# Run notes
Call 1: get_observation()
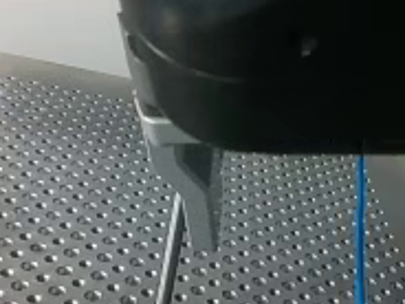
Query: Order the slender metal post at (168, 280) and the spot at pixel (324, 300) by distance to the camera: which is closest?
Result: the slender metal post at (168, 280)
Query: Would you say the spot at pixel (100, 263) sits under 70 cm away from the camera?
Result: yes
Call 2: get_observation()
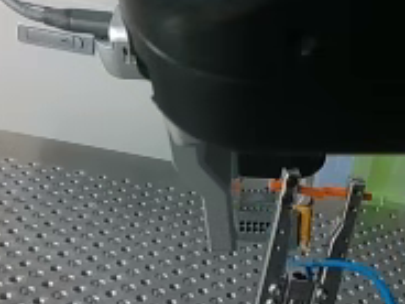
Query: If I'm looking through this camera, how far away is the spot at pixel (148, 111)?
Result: approx. 113.4 cm
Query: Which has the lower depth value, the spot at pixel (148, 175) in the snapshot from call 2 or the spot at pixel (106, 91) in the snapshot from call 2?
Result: the spot at pixel (148, 175) in the snapshot from call 2
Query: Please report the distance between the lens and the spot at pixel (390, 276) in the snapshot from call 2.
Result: approx. 52.9 cm
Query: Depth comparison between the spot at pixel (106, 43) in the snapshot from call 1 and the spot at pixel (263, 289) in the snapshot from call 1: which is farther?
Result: the spot at pixel (106, 43) in the snapshot from call 1
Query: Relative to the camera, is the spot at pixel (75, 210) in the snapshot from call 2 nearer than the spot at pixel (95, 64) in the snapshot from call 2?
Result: yes
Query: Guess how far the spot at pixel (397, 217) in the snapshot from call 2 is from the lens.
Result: approx. 64.1 cm
